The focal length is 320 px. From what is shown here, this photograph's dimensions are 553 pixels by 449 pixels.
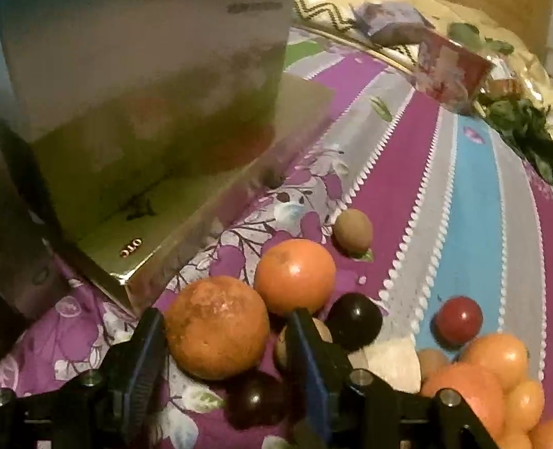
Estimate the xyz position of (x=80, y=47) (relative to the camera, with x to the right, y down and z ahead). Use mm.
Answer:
(-54, -54, 68)

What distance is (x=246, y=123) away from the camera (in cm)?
18.9

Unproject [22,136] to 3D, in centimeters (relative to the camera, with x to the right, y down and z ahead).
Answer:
(-7.4, -2.9, 6.9)

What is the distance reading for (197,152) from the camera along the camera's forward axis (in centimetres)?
15.9

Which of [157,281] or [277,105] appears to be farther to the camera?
[277,105]

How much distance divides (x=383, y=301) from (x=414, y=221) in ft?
0.244

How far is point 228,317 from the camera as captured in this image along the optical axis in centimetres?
10.4

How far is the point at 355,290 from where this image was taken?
161 millimetres

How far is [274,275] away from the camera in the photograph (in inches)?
5.02

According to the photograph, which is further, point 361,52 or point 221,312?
point 361,52

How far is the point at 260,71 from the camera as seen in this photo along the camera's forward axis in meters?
0.172

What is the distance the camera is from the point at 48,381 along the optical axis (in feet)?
0.312

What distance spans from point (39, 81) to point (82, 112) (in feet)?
0.067

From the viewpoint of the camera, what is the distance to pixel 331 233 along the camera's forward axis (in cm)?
18.3

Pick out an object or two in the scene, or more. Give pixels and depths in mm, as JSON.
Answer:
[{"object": "kiwi", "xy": [352, 230], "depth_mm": 170}, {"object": "flat gold box", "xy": [174, 225], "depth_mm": 125}]

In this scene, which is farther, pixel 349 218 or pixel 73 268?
pixel 349 218

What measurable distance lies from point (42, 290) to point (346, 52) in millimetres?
515

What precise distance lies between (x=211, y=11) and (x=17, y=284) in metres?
0.139
